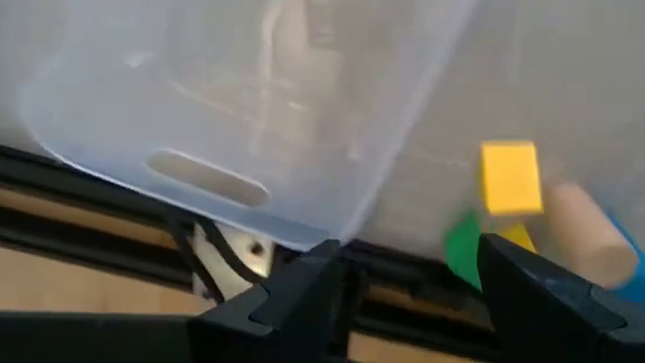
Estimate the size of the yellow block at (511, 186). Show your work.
Physical size ≈ 4.3 cm
Edge pixels: (509, 142), (513, 213)
Size in pixels = √((513 − 509)² + (213 − 142)²) = 71 px
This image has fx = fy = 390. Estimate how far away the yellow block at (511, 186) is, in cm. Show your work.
Distance = focal length × physical size / size in pixels = 390 × 4.3 / 71 = 23.6 cm
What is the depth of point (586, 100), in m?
0.214
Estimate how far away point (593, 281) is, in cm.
20.5
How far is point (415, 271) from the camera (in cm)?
26.9
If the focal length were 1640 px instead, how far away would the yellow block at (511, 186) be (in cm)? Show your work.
Distance = focal length × physical size / size in pixels = 1640 × 4.3 / 71 = 99.3 cm
